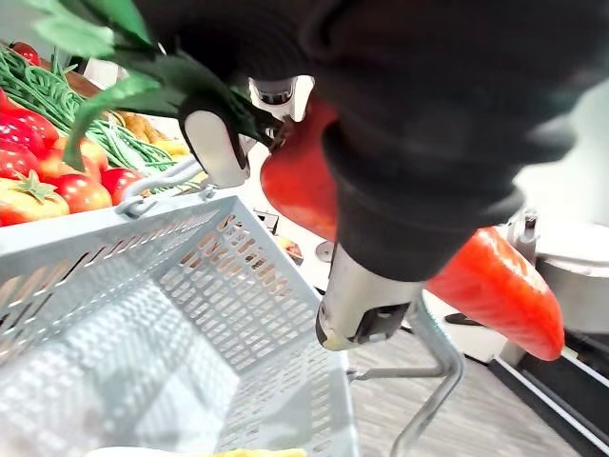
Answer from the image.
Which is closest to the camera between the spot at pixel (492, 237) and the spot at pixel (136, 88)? spot at pixel (136, 88)
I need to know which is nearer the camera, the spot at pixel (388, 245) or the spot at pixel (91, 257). spot at pixel (388, 245)
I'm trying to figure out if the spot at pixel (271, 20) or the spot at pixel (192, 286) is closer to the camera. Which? spot at pixel (271, 20)
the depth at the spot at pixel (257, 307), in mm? 410
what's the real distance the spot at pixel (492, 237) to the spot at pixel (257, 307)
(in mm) 341
